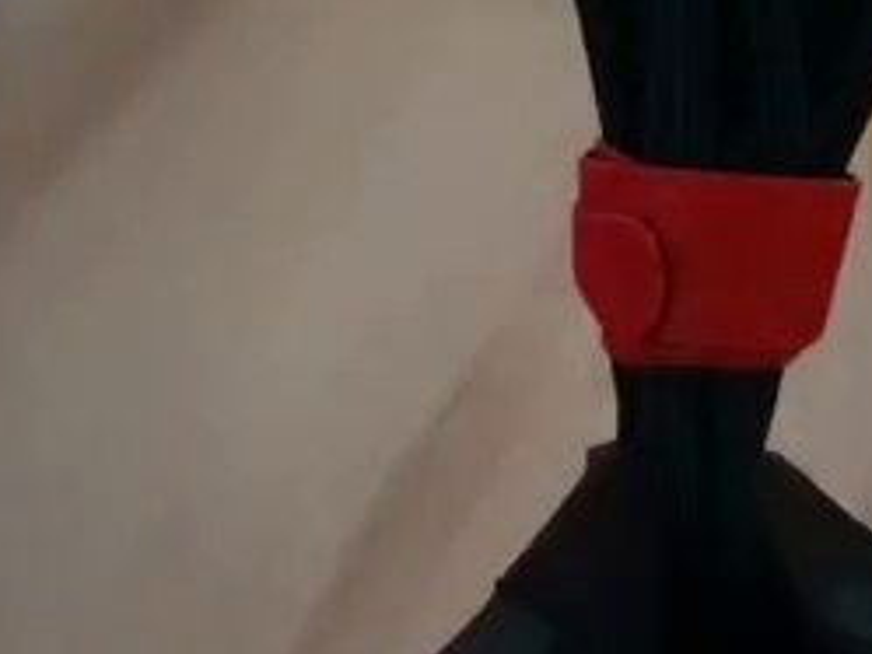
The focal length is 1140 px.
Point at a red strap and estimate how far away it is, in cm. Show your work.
Location: (709, 246)
Endpoints: (577, 250), (834, 283)
Apparent size = √((834 - 577)² + (283 - 250)²) = 259 px
Physical size ≈ 2.0 cm
Distance = focal length × physical size / apparent size = 1140 × 2.0 / 259 = 8.8 cm
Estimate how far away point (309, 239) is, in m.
0.300
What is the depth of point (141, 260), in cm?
28.2
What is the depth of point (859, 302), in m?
0.372
